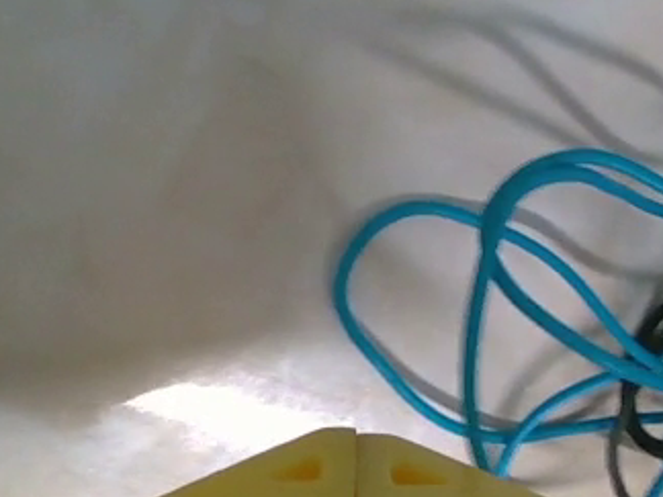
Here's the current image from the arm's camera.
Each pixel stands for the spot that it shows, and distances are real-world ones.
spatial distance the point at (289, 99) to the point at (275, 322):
3.0cm
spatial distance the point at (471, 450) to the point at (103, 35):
7.9cm
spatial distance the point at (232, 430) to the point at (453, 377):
3.3cm
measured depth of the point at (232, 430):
11.2cm
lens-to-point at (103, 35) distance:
8.8cm
